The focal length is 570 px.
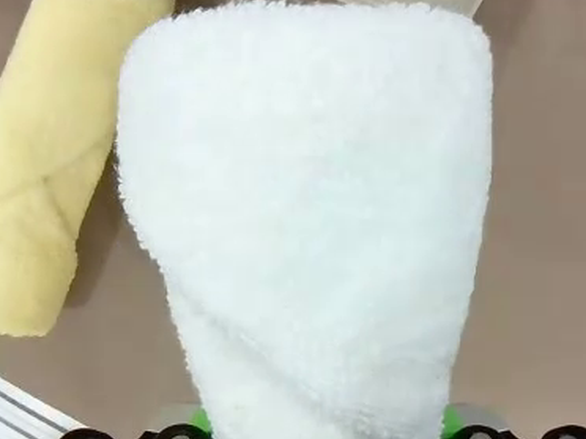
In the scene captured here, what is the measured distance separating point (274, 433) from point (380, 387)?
2.2cm

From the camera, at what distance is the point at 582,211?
334mm

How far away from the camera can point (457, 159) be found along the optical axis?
0.087 metres

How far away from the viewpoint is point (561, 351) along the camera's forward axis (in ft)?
1.134

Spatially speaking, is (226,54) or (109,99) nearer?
(226,54)

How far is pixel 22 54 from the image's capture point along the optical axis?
26.8cm

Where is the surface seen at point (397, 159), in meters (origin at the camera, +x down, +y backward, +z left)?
(-0.009, -0.085, -0.016)

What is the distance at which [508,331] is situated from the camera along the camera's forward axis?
34.5 cm

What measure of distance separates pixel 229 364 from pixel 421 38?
2.56 inches

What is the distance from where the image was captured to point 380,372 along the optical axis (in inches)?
3.80

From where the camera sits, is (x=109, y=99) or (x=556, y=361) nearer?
(x=109, y=99)

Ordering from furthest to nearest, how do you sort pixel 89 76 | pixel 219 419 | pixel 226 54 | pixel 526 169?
pixel 526 169, pixel 89 76, pixel 219 419, pixel 226 54

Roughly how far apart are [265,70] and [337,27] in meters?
0.012

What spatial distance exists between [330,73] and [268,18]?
13mm

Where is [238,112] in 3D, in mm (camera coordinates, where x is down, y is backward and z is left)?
(-16, -84, 8)

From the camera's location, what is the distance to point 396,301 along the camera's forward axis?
0.093 meters

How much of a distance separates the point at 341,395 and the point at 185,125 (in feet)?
0.173

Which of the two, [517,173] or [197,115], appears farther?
[517,173]

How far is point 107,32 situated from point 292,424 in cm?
23.6

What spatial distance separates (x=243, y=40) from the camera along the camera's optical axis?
0.271 feet

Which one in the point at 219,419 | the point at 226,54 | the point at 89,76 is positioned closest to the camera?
the point at 226,54

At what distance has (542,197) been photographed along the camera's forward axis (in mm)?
334

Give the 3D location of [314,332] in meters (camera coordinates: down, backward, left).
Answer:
(0.019, -0.094, -0.003)
